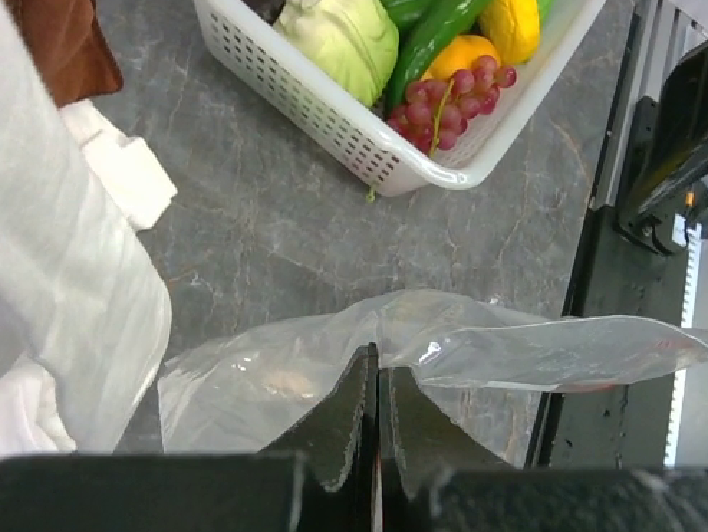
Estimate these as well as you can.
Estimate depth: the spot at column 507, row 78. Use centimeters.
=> 44.7 cm
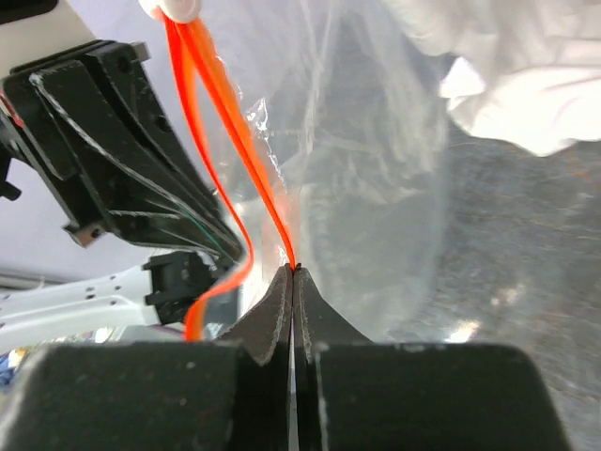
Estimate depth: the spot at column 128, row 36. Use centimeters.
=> 55.9 cm
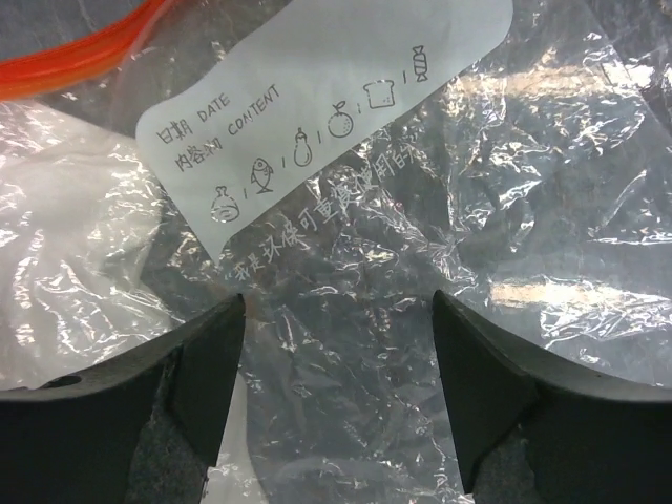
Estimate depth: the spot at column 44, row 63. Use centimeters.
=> 15.2 cm
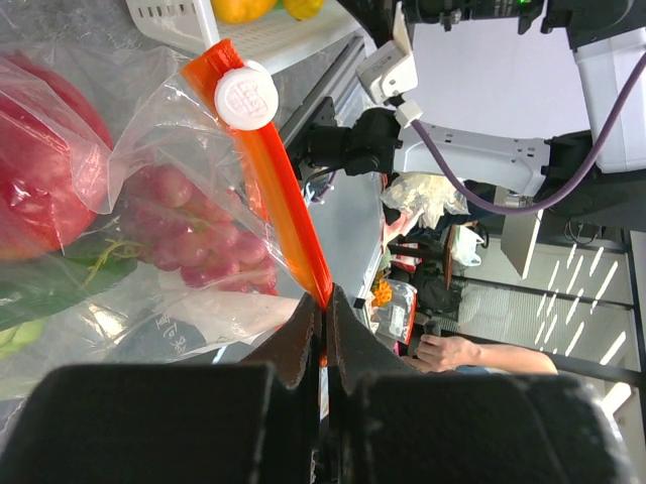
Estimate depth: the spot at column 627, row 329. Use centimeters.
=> 357.4 cm
